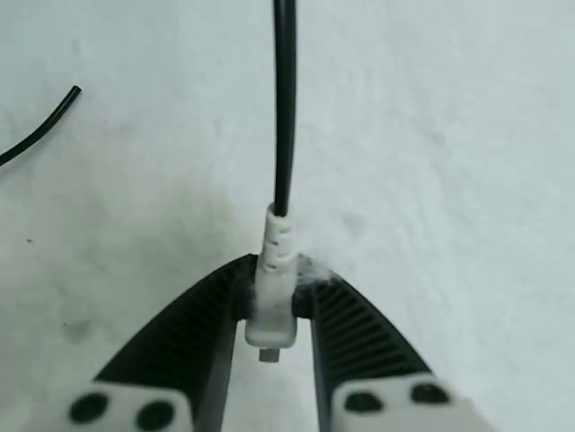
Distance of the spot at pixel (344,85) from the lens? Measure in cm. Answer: It's 17.8 cm away.
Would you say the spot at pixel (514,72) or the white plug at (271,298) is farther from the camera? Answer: The spot at pixel (514,72) is deeper.
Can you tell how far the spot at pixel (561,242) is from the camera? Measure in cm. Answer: It's 16.5 cm away.
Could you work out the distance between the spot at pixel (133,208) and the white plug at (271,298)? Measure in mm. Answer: Around 89 mm.
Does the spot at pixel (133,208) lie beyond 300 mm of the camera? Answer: No.
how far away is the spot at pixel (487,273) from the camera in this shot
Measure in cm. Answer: 16.6 cm, roughly.
